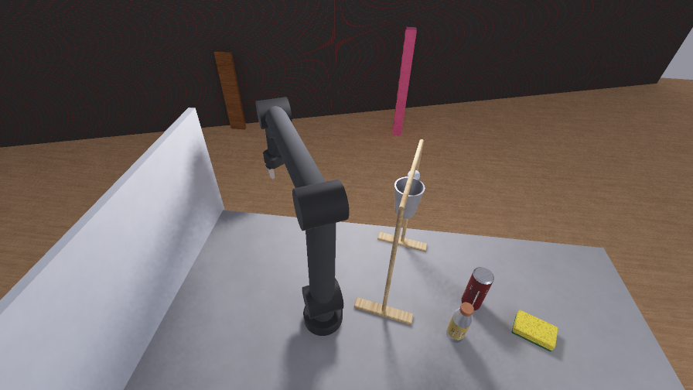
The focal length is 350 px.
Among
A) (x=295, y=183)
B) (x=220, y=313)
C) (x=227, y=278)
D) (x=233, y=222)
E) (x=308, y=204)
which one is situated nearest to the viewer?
(x=308, y=204)

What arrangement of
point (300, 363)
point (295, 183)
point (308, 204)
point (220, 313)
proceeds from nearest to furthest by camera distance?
point (308, 204), point (295, 183), point (300, 363), point (220, 313)

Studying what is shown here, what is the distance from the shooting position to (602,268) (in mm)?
1074

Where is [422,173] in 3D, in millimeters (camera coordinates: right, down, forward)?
(642, -179, 2908)

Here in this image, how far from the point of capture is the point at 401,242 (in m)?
1.12

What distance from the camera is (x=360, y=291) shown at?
0.99 metres

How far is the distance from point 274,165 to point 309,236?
0.47 metres

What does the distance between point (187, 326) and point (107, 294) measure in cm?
25.1

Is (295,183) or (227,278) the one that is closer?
(295,183)

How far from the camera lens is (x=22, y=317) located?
21.09 inches

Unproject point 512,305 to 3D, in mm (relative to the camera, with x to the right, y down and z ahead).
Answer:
(467, 310, 971)

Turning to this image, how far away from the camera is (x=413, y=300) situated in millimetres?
975

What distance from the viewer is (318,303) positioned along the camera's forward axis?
2.697ft

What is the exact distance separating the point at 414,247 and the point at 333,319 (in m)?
0.37

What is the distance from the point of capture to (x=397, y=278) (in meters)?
1.03

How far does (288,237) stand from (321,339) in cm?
36.5

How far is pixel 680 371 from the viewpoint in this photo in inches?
68.29

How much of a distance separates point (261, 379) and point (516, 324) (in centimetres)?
65.6

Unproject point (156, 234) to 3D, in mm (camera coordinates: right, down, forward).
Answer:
(-471, 99, 856)

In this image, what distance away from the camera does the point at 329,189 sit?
2.011 ft

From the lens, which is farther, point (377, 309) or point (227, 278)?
point (227, 278)

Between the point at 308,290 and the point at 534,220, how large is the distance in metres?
2.23

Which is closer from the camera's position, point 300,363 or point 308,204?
point 308,204
